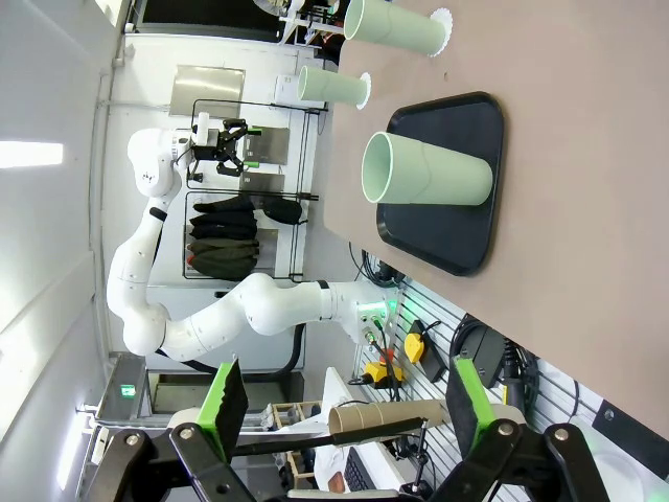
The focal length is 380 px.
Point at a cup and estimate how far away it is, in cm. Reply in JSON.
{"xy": [405, 172], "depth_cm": 41.5}
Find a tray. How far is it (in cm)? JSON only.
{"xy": [446, 235], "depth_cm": 57.3}
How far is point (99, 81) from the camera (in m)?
3.361
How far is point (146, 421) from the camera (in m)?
3.667
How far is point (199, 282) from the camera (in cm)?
418.2
